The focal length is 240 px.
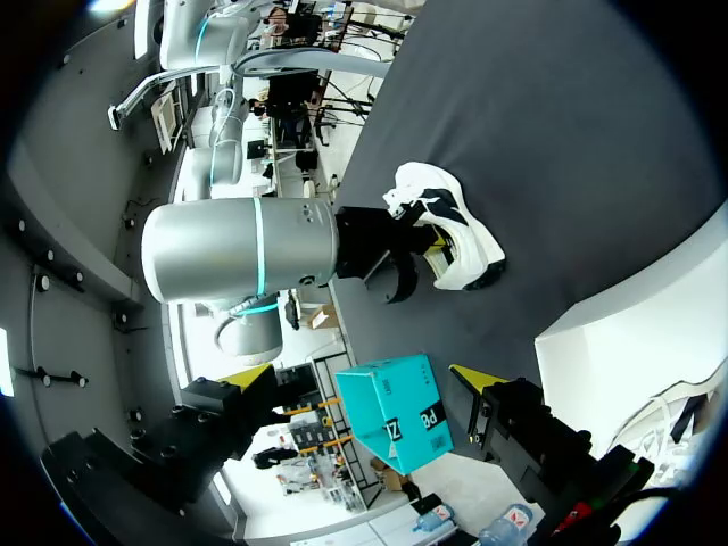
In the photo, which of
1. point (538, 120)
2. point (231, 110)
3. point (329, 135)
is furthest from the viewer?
point (329, 135)

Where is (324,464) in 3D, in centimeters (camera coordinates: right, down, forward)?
(-52.3, 261.1, 260.5)

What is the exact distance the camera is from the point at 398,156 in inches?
20.84

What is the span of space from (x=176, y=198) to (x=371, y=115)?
3.868m

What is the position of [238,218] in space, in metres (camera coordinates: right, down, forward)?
(-0.105, -0.051, 0.180)

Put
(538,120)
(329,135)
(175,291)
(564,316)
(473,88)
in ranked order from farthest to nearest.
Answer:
1. (329,135)
2. (473,88)
3. (538,120)
4. (564,316)
5. (175,291)

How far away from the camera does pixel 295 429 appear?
2.375 metres

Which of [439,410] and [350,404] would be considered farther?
[350,404]

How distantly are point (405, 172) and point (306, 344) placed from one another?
124.08 inches

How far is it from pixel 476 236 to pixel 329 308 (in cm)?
259.9

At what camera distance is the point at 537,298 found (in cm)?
28.2

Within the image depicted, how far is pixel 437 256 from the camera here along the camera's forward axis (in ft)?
1.285

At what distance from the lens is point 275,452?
195.5cm

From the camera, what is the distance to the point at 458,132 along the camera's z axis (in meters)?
0.348

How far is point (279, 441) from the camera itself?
102.64 inches

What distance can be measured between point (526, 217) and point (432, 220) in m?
0.145

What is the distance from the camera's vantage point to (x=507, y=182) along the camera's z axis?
0.961ft

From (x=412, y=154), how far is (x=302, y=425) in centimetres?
300.6

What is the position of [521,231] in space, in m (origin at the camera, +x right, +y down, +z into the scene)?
(0.234, -0.069, 0.292)

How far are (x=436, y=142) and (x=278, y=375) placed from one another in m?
2.878

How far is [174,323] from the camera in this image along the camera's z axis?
239.3 centimetres

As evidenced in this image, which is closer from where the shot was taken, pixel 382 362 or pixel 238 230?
pixel 238 230

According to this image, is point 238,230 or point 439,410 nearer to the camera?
point 238,230
